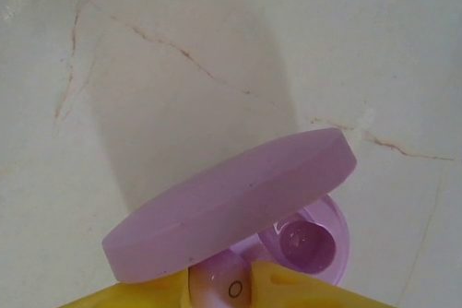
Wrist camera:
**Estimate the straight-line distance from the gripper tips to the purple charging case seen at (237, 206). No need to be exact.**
4 centimetres

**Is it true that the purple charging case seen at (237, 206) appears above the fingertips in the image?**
yes

